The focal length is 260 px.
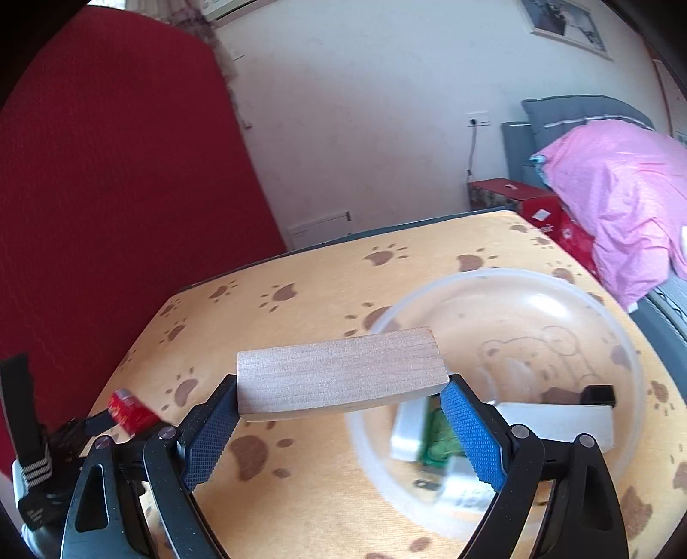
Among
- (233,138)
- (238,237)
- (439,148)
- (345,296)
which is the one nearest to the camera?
(345,296)

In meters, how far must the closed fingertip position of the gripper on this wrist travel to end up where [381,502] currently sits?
0.090

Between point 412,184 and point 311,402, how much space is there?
1.582 meters

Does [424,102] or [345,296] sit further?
[424,102]

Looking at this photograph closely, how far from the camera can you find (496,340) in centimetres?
20.2

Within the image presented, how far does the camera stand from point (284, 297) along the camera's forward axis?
362 mm

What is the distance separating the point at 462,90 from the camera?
1067mm

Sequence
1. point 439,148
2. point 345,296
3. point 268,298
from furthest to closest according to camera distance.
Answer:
point 439,148 → point 268,298 → point 345,296

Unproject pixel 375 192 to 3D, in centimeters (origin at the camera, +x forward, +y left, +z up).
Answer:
(148.2, -17.8, 65.9)

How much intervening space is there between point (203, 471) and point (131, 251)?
65.5 centimetres

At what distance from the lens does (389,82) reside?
1.097 m

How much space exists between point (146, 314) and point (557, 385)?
2.358ft

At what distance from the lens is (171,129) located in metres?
0.641

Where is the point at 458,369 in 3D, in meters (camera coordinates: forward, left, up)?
(0.194, -0.091, -0.053)

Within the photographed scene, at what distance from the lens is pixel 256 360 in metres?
0.109

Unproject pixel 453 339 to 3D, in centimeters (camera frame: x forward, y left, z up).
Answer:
(22.1, -9.6, -3.2)

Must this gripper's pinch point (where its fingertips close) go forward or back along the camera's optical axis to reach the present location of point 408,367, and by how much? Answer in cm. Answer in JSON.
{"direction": "back", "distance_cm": 2.1}

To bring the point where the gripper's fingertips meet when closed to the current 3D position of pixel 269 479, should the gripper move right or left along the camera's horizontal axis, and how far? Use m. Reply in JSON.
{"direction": "left", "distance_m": 0.058}

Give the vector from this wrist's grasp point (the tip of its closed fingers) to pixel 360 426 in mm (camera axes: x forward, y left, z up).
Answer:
(18, -8, -37)

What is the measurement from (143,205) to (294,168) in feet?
3.514

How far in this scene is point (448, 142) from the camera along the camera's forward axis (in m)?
1.265

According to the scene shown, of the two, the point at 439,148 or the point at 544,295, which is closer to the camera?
the point at 544,295

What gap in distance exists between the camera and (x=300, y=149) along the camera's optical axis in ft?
4.448

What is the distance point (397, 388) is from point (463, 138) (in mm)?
1664

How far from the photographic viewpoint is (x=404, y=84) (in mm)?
1095

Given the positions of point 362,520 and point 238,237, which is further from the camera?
point 238,237

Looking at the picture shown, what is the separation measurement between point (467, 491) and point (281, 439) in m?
0.145
